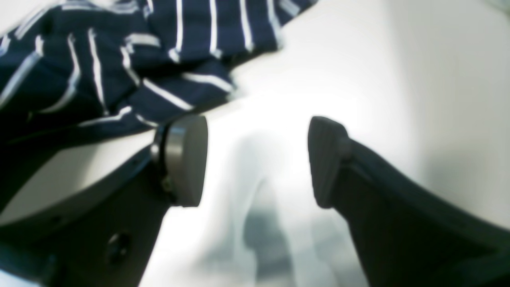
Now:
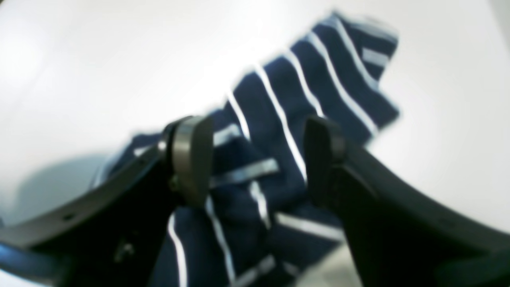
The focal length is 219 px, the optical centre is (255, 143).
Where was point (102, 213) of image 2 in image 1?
on the gripper
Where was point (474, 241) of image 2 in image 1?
on the gripper
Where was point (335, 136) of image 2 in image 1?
on the gripper
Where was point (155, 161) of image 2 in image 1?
on the gripper
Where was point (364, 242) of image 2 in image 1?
on the gripper
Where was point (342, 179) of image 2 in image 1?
on the gripper
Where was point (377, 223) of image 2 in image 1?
on the gripper
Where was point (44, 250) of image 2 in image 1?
on the gripper
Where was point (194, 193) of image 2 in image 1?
on the gripper
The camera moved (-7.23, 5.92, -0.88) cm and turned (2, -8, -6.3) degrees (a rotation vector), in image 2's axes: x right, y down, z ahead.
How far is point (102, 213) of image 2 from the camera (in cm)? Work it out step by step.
Same point in image 1: it moves with the camera, so can't triangulate
Depth by eye ≈ 5.5 cm
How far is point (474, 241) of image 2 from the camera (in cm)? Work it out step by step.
Same point in image 1: it moves with the camera, so can't triangulate
Depth by eye ≈ 4.4 cm
